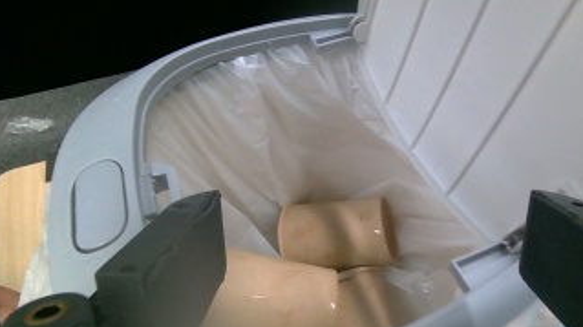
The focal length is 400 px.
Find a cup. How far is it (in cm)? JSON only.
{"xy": [337, 234], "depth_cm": 31.1}
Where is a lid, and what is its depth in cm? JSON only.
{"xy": [547, 70], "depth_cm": 13.1}
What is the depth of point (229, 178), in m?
0.277
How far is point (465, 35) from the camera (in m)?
0.161
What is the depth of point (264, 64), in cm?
22.9
